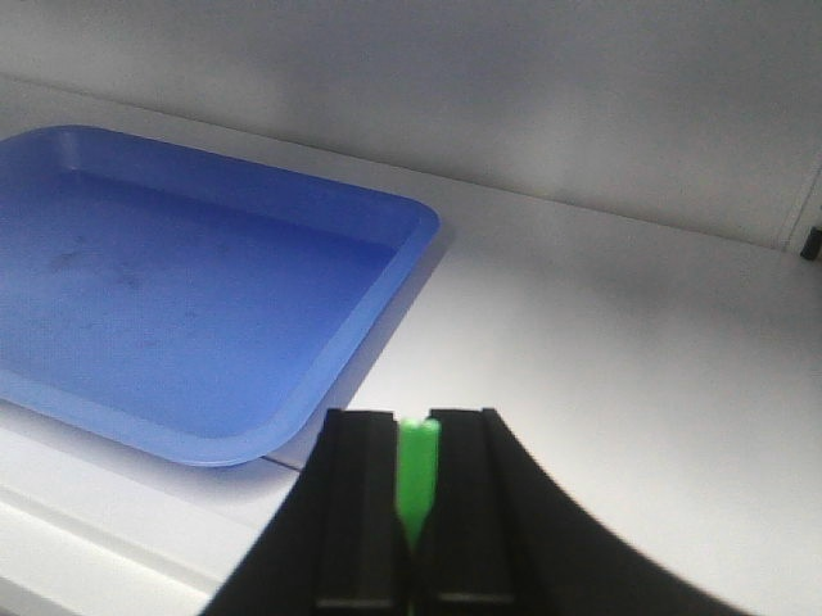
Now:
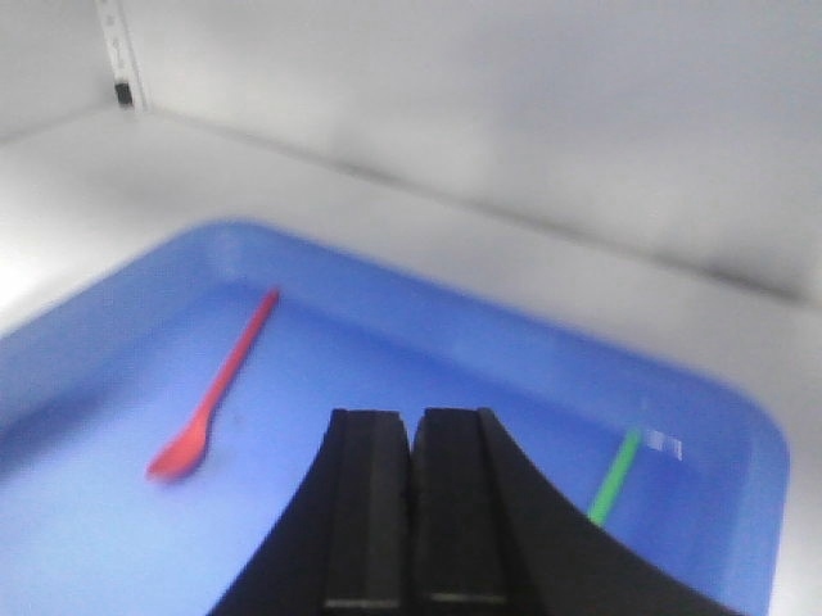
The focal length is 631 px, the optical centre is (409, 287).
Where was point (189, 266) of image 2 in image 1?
[32, 153]
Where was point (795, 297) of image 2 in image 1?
[487, 180]
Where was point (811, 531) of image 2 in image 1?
[458, 275]
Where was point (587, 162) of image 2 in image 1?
[347, 92]
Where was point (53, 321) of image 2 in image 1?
out of view
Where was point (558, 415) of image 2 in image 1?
[312, 231]
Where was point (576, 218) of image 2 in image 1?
[345, 138]
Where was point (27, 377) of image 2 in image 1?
out of view
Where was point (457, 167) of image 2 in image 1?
[257, 104]
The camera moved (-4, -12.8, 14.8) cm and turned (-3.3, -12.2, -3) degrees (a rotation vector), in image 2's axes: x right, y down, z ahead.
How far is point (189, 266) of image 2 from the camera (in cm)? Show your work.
In image 1: (32, 153)
Lens distortion: small
Corrected for the turn = (32, 153) rotated by (3.3, 12.2, 3) degrees = (200, 114)
Parallax in y = 114 - 266 = -152 px
Pixels from centre = 114 - 287 = -173 px
Depth = (focal length * move down - pixels from centre * move ahead) / parallax = (631 * (-12.8) - (-173) * 14.8) / (-152) = (-8076.8 - (-2560.4)) / (-152) = -5516.4 / (-152) = 36.3 cm
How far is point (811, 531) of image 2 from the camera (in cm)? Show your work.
In image 1: (458, 275)
Lens distortion: small
Corrected for the turn = (458, 275) rotated by (3.3, 12.2, 3) degrees = (599, 244)
Parallax in y = 244 - 531 = -287 px
Pixels from centre = 244 - 287 = -43 px
Depth = (focal length * move down - pixels from centre * move ahead) / parallax = (631 * (-12.8) - (-43) * 14.8) / (-287) = (-8076.8 - (-636.4)) / (-287) = -7440.4 / (-287) = 25.9 cm
